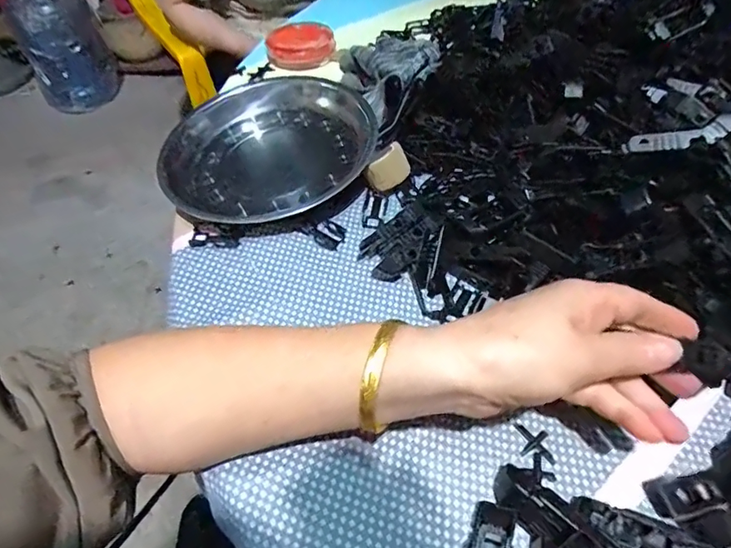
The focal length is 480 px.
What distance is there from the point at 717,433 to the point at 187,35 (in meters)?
1.193

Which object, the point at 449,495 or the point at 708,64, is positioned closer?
the point at 449,495

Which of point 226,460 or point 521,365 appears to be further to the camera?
point 226,460

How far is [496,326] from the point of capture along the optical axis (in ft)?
0.696

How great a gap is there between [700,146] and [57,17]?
2500mm

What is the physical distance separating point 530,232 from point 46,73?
7.998 feet

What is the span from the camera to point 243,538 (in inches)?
10.09

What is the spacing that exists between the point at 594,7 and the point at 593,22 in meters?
0.023

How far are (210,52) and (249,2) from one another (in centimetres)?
16.2

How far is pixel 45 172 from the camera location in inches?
90.32

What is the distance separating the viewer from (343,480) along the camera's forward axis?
270 millimetres

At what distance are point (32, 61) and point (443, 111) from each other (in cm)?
250.0

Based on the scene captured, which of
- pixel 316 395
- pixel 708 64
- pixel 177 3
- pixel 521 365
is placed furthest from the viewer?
pixel 177 3

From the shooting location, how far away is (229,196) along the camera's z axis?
16.91 inches

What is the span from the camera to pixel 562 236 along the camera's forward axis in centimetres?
31.6

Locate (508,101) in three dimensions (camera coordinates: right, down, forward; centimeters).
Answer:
(12.6, -15.3, 42.7)

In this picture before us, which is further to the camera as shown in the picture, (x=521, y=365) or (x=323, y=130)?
(x=323, y=130)

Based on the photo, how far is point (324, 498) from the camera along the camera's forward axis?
0.264 metres

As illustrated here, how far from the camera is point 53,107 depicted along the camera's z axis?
217.7cm

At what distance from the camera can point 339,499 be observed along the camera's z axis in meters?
0.264

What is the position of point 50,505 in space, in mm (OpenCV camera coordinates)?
(-140, 103, 215)

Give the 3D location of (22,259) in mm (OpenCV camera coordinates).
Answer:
(-1090, -46, 1534)

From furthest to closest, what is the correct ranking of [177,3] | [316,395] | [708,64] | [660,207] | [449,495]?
[177,3] > [708,64] > [660,207] > [449,495] > [316,395]
